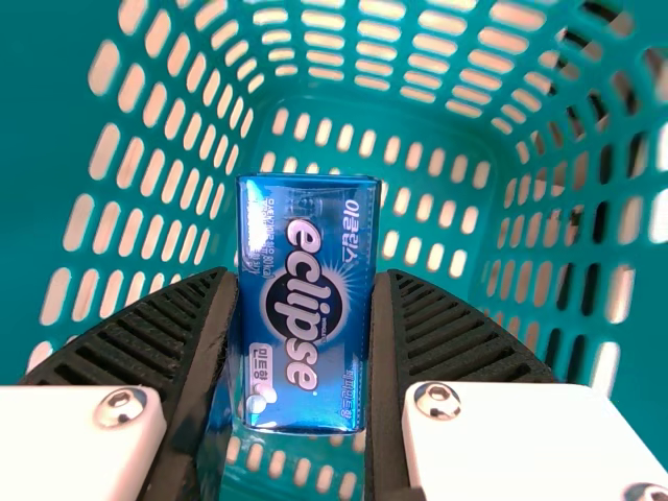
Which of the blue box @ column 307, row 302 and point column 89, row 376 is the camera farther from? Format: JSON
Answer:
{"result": "blue box @ column 307, row 302"}
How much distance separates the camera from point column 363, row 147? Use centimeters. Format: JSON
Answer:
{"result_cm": 32.1}
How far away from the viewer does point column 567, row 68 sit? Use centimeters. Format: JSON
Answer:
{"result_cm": 21.1}
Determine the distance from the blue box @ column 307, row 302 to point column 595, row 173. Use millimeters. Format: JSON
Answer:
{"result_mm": 170}
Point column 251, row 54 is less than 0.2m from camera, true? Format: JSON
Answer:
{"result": false}
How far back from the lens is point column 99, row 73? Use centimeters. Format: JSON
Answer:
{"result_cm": 16.7}
